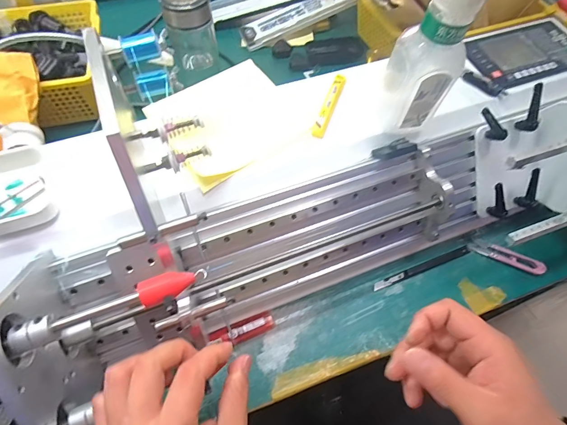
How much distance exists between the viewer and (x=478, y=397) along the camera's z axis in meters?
0.245

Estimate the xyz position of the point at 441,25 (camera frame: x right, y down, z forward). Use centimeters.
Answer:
(13.5, -16.1, 29.8)

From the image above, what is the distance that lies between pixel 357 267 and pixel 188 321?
0.255 meters

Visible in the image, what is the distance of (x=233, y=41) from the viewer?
72.2 cm

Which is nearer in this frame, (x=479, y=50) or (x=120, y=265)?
(x=120, y=265)

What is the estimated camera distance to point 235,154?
15.33 inches

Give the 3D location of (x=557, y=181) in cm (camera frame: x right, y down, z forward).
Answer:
(34.5, -3.9, 43.8)

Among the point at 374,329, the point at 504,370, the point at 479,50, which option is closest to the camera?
the point at 504,370

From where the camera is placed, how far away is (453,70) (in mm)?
337

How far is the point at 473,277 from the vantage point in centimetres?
46.2

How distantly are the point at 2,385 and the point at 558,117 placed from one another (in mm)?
578

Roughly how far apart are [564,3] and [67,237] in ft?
3.378

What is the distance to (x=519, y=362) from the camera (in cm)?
25.1

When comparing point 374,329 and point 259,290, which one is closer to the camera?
point 259,290

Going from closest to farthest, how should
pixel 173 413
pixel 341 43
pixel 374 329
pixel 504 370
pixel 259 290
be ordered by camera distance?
pixel 173 413 < pixel 504 370 < pixel 259 290 < pixel 374 329 < pixel 341 43

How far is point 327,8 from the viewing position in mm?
689

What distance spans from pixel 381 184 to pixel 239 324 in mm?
235

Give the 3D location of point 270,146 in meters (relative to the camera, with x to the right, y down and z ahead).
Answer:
(-0.015, -0.075, 0.396)

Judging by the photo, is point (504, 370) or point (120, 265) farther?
point (120, 265)

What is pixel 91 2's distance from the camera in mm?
607

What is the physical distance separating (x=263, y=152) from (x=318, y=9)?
45.3cm

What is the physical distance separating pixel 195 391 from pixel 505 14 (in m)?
0.767

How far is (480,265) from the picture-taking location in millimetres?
468
